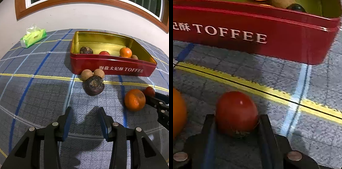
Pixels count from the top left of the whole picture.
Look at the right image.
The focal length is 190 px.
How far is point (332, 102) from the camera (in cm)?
13.4
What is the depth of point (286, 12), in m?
0.12
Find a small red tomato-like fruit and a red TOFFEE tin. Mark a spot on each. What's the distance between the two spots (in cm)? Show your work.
Small red tomato-like fruit: at (236, 114), depth: about 11.0 cm
Red TOFFEE tin: at (225, 36), depth: about 15.3 cm
Difference across the image: about 5.5 cm
Depth difference = 15.3 - 11.0 = 4.3 cm
Straight-line distance = sqrt(difference across the image^2 + depth difference^2) = sqrt(5.5^2 + 4.3^2) = 7.0 cm
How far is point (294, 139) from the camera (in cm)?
12.1
